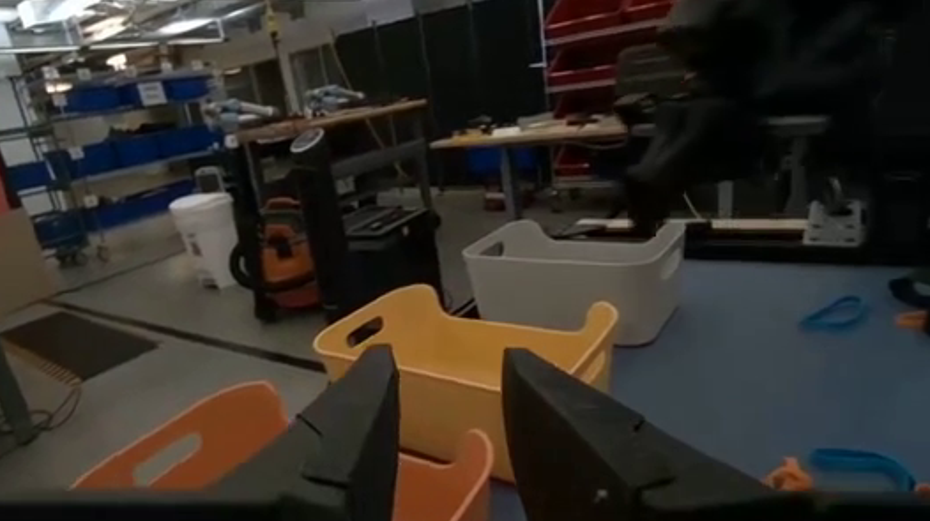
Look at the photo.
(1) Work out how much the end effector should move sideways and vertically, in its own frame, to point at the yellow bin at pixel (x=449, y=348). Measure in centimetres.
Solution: Right: 3cm and down: 18cm
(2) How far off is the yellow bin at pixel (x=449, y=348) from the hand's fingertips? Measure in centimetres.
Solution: About 41cm
